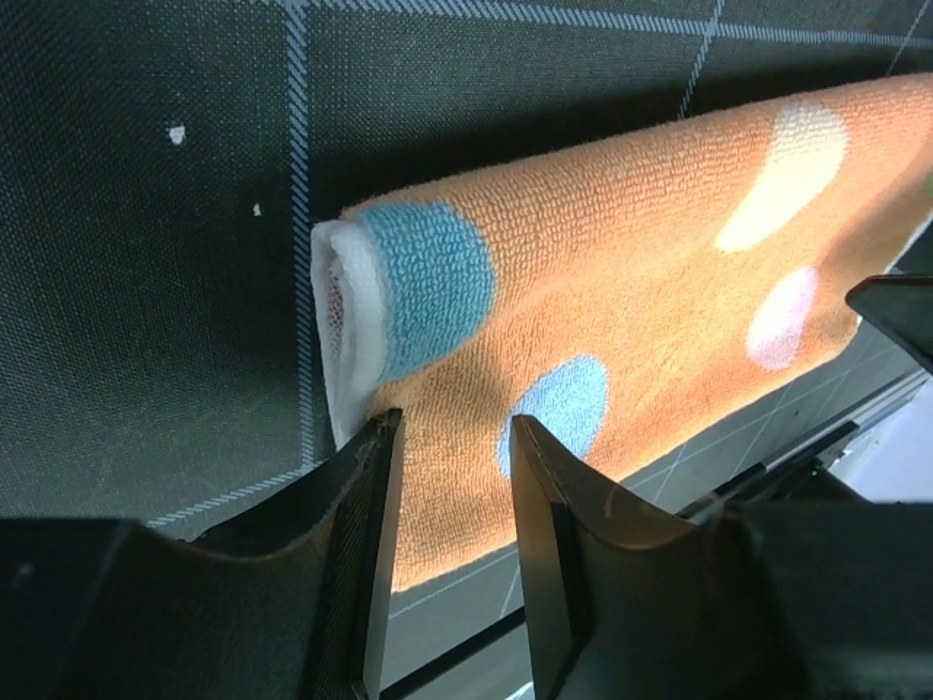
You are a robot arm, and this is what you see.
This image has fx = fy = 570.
In camera coordinates, the towel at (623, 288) has a depth of 152 millimeters.
The sideways correction needed to align the end effector with the towel is 45 millimeters right.
